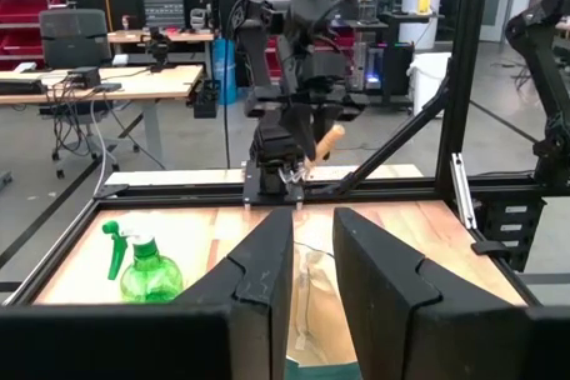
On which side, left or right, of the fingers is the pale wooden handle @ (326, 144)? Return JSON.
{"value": "right"}
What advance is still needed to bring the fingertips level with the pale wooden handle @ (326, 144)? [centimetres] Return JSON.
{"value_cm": 43.0}
